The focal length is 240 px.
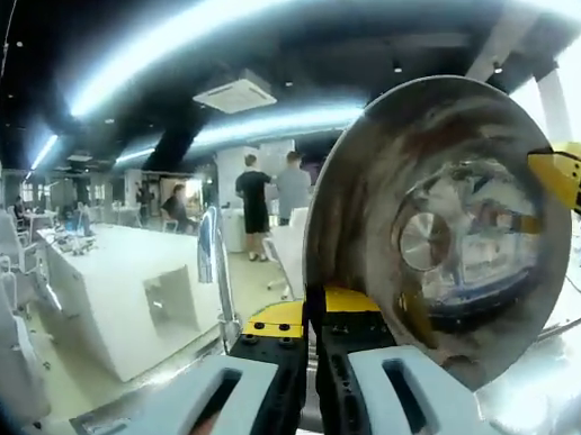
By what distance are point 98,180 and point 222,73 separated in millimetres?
4078

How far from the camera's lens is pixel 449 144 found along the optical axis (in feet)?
0.40

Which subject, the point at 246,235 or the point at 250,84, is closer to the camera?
the point at 250,84

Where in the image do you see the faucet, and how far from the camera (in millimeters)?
(215, 270), 235 millimeters

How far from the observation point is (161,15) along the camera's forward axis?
4.659 ft

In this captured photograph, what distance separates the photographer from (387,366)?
2.33 inches

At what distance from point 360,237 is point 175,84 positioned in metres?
3.66

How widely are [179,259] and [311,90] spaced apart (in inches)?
123.39

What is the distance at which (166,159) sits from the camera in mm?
4627

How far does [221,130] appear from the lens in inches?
184.64

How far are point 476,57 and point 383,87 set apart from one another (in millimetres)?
1677

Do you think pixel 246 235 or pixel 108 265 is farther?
pixel 246 235

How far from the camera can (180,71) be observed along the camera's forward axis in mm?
2469

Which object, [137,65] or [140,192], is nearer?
[137,65]

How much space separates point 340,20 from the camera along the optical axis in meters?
1.81

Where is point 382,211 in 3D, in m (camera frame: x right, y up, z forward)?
(0.055, 0.003, 0.137)

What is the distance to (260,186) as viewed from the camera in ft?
12.01

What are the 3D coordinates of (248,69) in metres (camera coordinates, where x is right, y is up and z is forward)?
(-0.584, 1.942, 2.677)
